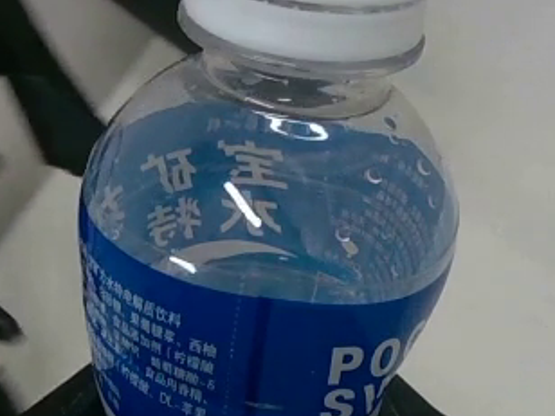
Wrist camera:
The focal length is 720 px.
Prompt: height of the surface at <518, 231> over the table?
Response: Relative to the table, the height of the surface at <518, 231> is 0 mm.

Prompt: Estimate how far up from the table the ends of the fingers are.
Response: The tool tip's height over the table is 421 mm.

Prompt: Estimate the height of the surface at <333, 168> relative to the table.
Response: The surface at <333, 168> is 461 mm above the table.

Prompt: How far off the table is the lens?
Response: The lens's height over the table is 544 mm.

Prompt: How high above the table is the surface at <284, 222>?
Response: Relative to the table, the height of the surface at <284, 222> is 465 mm.

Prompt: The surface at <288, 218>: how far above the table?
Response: Measured up from the table, the surface at <288, 218> is at 465 mm.

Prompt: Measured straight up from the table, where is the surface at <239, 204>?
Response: Relative to the table, the height of the surface at <239, 204> is 468 mm.

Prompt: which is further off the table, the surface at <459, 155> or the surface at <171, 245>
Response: Of the surface at <459, 155> and the surface at <171, 245>, the surface at <171, 245> is higher.

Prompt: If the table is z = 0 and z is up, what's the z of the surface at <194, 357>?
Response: Measured up from the table, the surface at <194, 357> is at 463 mm.

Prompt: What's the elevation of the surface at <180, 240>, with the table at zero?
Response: The surface at <180, 240> is 472 mm above the table.

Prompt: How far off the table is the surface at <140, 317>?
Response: The surface at <140, 317> is 469 mm above the table.

